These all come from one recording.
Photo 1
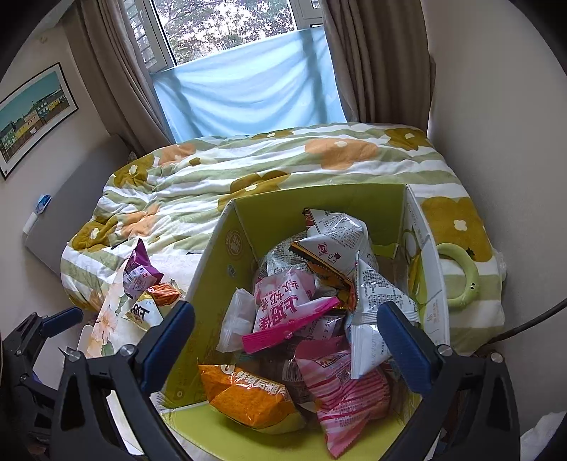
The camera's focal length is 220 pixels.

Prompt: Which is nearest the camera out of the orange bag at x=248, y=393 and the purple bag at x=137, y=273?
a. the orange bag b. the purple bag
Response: a

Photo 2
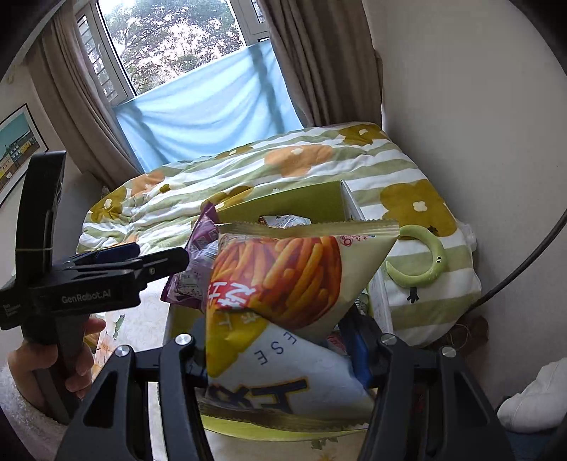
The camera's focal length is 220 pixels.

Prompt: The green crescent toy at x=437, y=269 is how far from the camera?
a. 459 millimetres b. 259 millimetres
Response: a

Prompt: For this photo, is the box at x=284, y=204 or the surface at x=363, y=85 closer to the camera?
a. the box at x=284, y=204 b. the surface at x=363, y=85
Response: a

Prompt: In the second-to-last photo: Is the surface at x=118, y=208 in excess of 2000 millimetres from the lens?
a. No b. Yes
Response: a

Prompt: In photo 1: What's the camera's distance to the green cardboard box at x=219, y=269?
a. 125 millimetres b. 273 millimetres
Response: b

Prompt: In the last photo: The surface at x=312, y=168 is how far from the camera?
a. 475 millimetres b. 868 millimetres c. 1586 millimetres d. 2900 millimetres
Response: b

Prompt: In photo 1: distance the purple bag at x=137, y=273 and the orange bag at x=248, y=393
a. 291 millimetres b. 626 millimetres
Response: a

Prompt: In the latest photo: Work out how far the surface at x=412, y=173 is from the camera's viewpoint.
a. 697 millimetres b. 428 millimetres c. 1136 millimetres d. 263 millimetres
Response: a

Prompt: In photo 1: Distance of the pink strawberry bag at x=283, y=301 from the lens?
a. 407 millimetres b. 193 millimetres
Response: b

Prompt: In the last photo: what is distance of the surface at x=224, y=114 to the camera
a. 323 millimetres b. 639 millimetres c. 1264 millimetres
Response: c

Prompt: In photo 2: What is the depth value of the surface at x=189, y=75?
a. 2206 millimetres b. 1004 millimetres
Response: b

